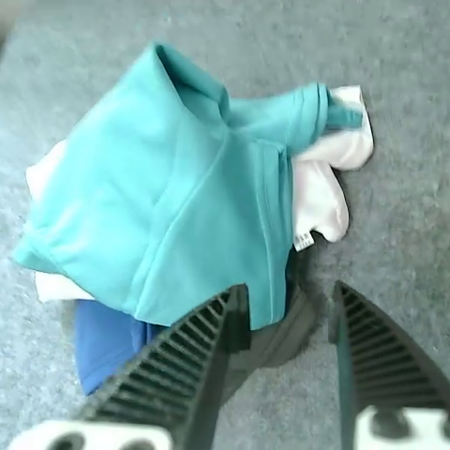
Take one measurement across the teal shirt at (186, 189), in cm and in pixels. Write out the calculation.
Real span ≈ 13.4 cm
Edge pixels: (135, 317), (226, 91)
Apparent span = sqrt((226 - 135)^2 + (317 - 91)^2) = 244 px
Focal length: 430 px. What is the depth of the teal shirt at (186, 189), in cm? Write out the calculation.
Depth = focal length * real span / apparent span = 430 * 13.4 / 244 = 23.6 cm
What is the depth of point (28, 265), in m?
0.252
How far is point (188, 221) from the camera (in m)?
0.220
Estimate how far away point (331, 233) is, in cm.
27.4
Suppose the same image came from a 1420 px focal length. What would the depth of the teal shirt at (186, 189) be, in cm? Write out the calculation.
Depth = focal length * real span / apparent span = 1420 * 13.4 / 244 = 78.0 cm
